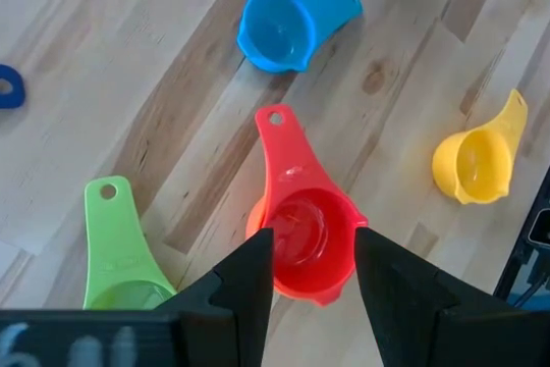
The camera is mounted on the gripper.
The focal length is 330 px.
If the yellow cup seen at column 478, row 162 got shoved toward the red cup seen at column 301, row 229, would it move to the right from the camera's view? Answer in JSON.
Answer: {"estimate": "no"}
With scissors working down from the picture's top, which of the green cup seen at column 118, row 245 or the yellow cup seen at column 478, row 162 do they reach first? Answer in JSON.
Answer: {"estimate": "the yellow cup"}
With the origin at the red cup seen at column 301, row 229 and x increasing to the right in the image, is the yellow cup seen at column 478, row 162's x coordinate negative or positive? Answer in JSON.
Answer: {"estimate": "positive"}
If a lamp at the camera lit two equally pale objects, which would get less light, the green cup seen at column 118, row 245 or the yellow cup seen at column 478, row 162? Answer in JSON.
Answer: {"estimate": "the yellow cup"}
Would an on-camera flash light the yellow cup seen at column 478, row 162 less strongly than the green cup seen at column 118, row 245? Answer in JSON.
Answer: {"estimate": "yes"}
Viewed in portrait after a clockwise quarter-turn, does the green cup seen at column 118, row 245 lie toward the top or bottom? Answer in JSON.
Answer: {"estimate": "top"}
